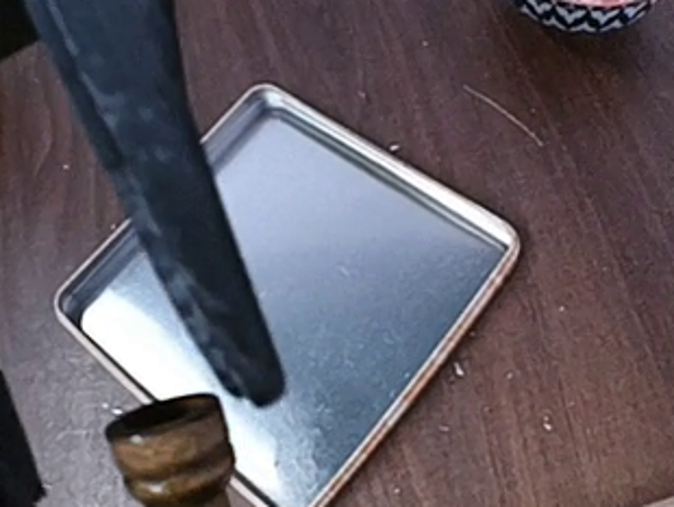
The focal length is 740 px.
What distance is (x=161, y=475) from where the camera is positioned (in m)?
0.071

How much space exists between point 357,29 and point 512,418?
0.236 meters

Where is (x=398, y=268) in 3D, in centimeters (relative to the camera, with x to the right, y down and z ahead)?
(2.9, 0.7, 35.2)

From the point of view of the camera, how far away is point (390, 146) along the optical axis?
38.3 centimetres

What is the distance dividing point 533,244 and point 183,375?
17.8 centimetres

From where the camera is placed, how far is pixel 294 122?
0.394 metres

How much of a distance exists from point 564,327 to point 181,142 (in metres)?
0.296

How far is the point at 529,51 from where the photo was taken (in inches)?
15.64

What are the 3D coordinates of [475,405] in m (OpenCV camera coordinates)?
(0.062, 0.068, 0.322)

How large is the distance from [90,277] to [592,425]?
0.843 feet

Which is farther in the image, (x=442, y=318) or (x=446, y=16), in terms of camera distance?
(x=446, y=16)

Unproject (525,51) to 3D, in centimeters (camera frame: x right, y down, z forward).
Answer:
(10.8, -11.1, 39.8)

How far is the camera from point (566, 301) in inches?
13.24

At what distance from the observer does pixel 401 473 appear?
0.314m

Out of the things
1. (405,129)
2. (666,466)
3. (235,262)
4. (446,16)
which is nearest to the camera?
(235,262)

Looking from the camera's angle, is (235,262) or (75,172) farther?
(75,172)

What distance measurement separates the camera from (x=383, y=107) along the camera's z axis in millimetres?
393

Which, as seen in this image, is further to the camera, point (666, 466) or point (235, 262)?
point (666, 466)

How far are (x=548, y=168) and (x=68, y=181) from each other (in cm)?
26.3

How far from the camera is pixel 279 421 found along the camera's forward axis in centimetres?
32.8

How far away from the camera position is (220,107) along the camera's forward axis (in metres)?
0.407

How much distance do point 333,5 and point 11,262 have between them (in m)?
0.242

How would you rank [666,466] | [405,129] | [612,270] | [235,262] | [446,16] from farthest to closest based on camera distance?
[446,16]
[405,129]
[612,270]
[666,466]
[235,262]
